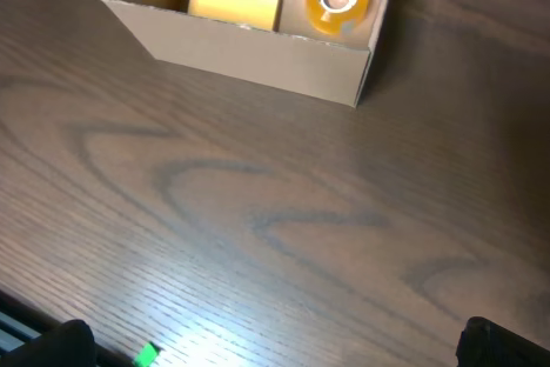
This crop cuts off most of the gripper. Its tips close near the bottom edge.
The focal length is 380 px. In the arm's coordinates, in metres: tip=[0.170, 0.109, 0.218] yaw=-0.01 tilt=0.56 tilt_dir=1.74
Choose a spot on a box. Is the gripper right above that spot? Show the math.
Box: at (303, 65)
Where the gripper would land: (300, 284)
Gap right in the image ≈ 0.004 m
Gap up in the image ≈ 0.162 m
Image right, in the arm's axes = (cos(yaw), sin(yaw)) = (cos(-0.01), sin(-0.01)) = (1.000, -0.010)
Image up, in the arm's axes = (-sin(yaw), cos(yaw)) = (0.010, 1.000)
Move = gap right × image right + gap up × image up = 0.004 × (1.000, -0.010) + 0.162 × (0.010, 1.000) = (0.006, 0.162) m
Target = tip + move = (0.170, 0.109) + (0.006, 0.162) = (0.176, 0.271) m
Distance to move = √(0.006² + 0.162²) = 0.162 m
Lined up (within 0.02 m)? 0.162 ≥ 0.02, so no
